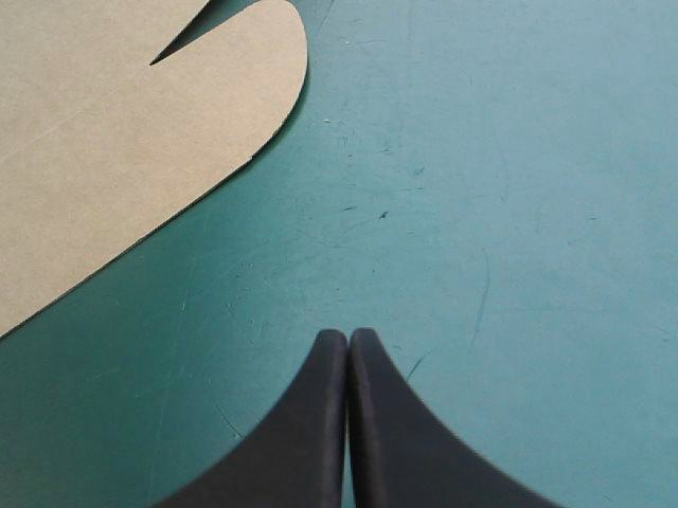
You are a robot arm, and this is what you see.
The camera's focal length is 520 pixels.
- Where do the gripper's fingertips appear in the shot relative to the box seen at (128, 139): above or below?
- Below.
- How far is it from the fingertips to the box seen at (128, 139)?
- About 9.1in.
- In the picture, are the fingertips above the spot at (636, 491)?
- Yes.
